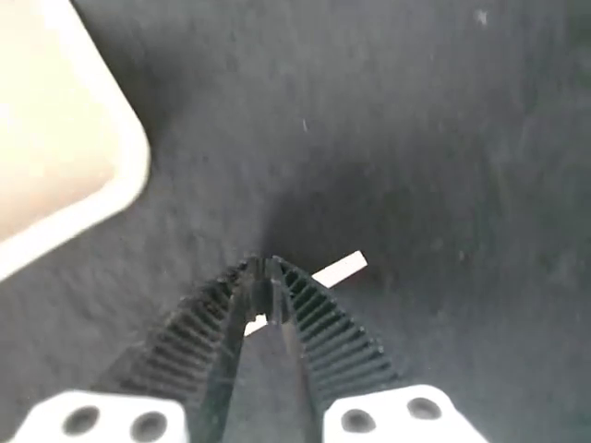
By my estimate, the loose chopstick at column 339, row 269 is 134 mm from the camera.
The point at column 264, row 217 lies at roughly 134 mm from the camera.
The distance between the camera and the point at column 346, row 346 comes out to 95 mm.
Out of the point at column 211, row 368 and the point at column 437, row 336, closest to the camera is the point at column 211, row 368.
The camera is separated from the point at column 373, row 138 by 122 mm.
The vector from the loose chopstick at column 339, row 269 to the point at column 373, row 138 has a length of 42 mm.
In the real scene, the point at column 211, row 368 and the point at column 264, row 217 are separated by 56 mm, point to point.
